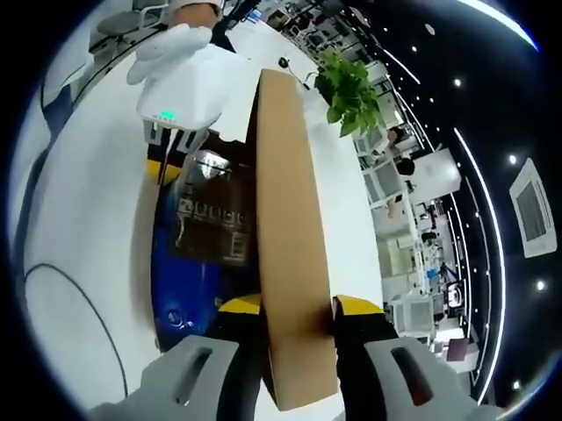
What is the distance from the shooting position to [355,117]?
582mm

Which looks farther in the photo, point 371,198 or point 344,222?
point 371,198

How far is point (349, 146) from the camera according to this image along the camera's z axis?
1027mm

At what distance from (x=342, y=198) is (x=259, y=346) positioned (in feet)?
2.265

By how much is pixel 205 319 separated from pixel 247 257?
0.107 meters

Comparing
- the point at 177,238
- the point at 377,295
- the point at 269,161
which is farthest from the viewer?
the point at 377,295

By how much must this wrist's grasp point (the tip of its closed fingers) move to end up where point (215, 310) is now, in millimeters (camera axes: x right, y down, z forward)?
(-109, 68, 68)

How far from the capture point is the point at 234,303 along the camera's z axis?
0.088m

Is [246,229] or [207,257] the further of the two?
[246,229]

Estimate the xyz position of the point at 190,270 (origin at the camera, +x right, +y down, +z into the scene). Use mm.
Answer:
(-123, 69, 191)

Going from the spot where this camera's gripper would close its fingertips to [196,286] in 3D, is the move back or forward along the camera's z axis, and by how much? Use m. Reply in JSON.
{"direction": "forward", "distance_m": 0.061}

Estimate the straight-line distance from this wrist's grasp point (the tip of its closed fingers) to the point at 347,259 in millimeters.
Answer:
517

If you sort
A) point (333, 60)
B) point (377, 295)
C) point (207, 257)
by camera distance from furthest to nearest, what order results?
point (377, 295) → point (333, 60) → point (207, 257)

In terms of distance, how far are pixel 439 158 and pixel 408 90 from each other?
2.349 m

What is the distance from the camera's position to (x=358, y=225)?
0.756 metres

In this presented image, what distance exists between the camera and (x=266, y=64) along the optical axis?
623mm

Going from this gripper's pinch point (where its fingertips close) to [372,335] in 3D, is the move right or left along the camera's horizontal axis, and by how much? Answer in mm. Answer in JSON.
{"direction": "right", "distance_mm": 23}

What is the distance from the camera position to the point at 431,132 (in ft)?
13.521

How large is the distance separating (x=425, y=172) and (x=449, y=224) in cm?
176.9

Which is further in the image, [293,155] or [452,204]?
[452,204]

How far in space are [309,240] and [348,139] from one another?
1.136m

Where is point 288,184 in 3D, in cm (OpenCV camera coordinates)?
(-0.3, -1.8, 11.4)

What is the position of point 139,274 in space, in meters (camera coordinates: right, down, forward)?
(-0.212, 0.084, 0.179)

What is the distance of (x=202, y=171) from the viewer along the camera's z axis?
238 millimetres

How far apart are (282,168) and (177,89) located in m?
0.090

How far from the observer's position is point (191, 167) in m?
0.227

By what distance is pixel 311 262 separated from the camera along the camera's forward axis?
10.0 centimetres
